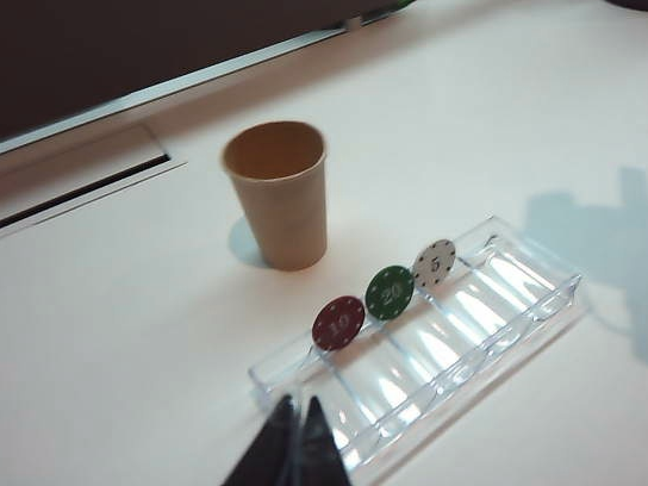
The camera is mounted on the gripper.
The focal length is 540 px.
Should the green chip go down or up in the frame in order to reach the tray near (410, 373)?
down
Getting the tan paper cup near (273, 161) to the tray near (410, 373) means moving it which way on screen, right or left?
right
If the tan paper cup were slid to the green chip, which way would it move in the image, down or up?
down
